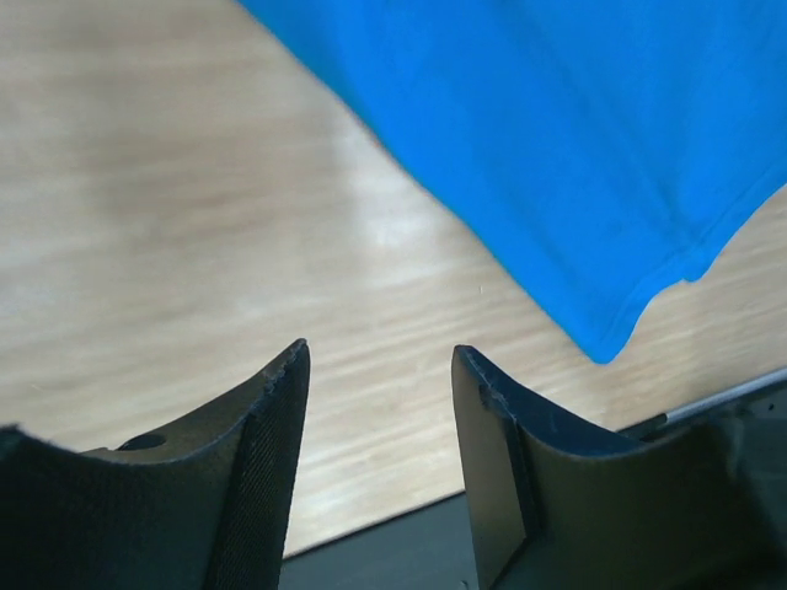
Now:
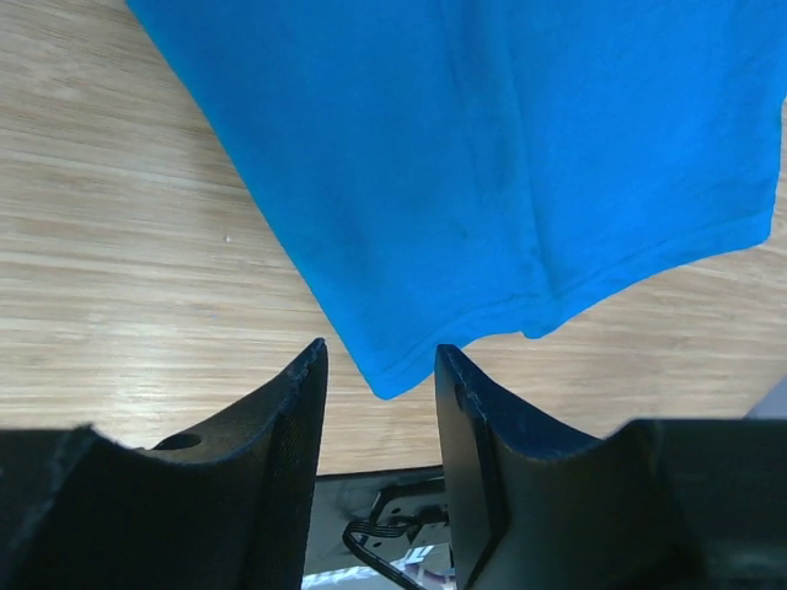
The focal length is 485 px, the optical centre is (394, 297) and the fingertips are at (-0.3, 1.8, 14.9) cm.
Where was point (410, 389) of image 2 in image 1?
[618, 352]
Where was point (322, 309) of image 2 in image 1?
[546, 312]
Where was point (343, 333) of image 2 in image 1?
[564, 325]
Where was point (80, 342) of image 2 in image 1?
[414, 387]
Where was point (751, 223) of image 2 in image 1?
out of view
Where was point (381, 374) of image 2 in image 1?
[598, 345]
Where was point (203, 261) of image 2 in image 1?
[471, 309]
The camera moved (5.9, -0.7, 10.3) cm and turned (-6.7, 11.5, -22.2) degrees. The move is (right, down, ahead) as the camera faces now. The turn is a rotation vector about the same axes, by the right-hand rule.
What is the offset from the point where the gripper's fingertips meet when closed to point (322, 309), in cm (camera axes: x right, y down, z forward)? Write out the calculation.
Match in image 1: (546, 312)
Lens distortion: small
Without the rotation = (546, 312) rotated by (6.7, -11.5, 22.2) degrees = (441, 293)
Disparity in x = 441 - 322 = 119 px
Pixels from centre = 441 - 394 = 47 px
Depth = (focal length × move right - pixels from centre × move ahead) / disparity = (485 × 5.9 - 47 × 10.3) / 119 = (2861.5 - 484.1) / 119 = 2377.4 / 119 = 20.0 cm
Right of the camera = (x - centre x) × depth / focal length = (322 - 394) × 20.0 / 485 = -3.0 cm
Down from the camera = (y - centre y) × depth / focal length = (309 - 297) × 20.0 / 485 = 0.5 cm
Offset = (right, down, depth) - fingertips = (-3.0, 0.5, 20.0) - (-0.3, 1.8, 14.9) = (-2.7, -1.3, 5.1) cm
Between the fingers? no
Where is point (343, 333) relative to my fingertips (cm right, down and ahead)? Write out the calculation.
Match in image 1: (564, 325)
Lens distortion: small
Without the rotation = (564, 325) rotated by (6.7, -11.5, 22.2) degrees = (451, 310)
Disparity in x = 451 - 343 = 108 px
Pixels from centre = 451 - 394 = 57 px
Depth = (focal length × move right - pixels from centre × move ahead) / disparity = (485 × 5.9 - 57 × 10.3) / 108 = (2861.5 - 587.1) / 108 = 2274.4 / 108 = 21.1 cm
Right of the camera = (x - centre x) × depth / focal length = (343 - 394) × 21.1 / 485 = -2.2 cm
Down from the camera = (y - centre y) × depth / focal length = (333 - 297) × 21.1 / 485 = 1.6 cm
Offset = (right, down, depth) - fingertips = (-2.2, 1.6, 21.1) - (-0.3, 1.8, 14.9) = (-1.9, -0.2, 6.2) cm
Between the fingers? no
